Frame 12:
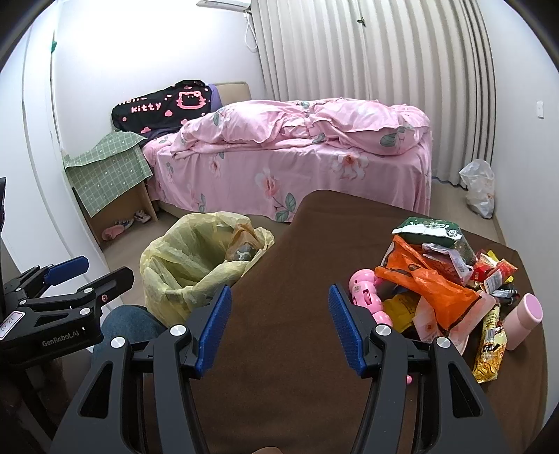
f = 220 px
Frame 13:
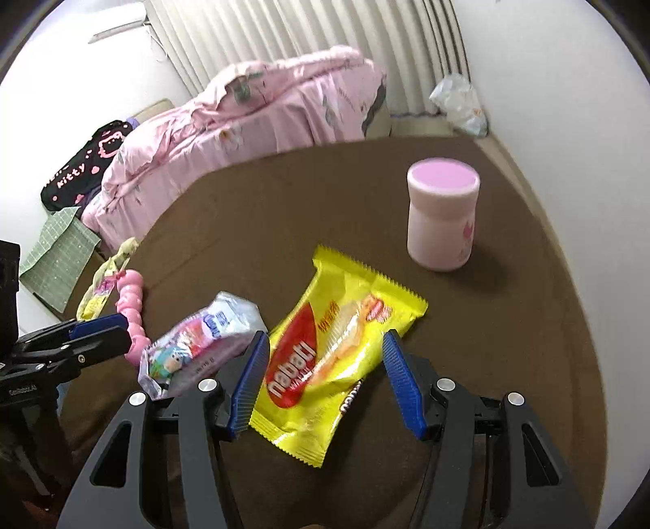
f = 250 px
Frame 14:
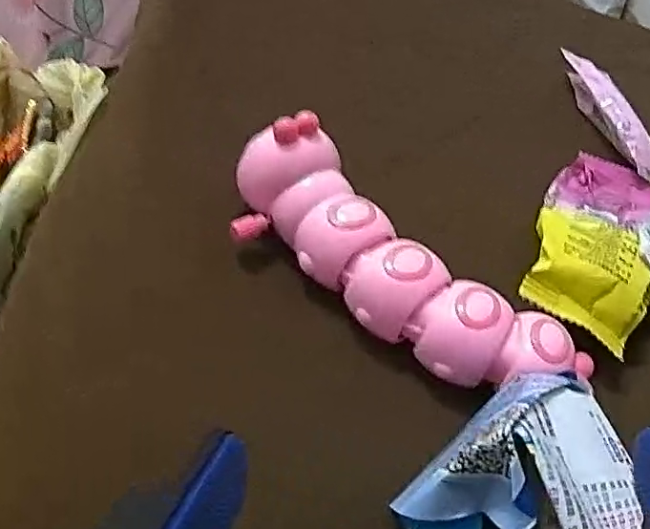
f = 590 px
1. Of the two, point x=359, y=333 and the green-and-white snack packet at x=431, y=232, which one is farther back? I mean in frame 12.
green-and-white snack packet at x=431, y=232
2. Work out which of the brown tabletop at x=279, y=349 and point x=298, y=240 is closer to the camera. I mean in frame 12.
brown tabletop at x=279, y=349
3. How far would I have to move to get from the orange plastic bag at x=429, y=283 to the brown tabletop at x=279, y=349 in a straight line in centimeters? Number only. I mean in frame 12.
15.6
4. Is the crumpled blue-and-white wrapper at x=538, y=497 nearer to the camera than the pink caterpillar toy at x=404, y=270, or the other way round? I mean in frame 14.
crumpled blue-and-white wrapper
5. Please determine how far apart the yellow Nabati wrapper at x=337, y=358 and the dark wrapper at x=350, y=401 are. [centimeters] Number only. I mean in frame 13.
2.6
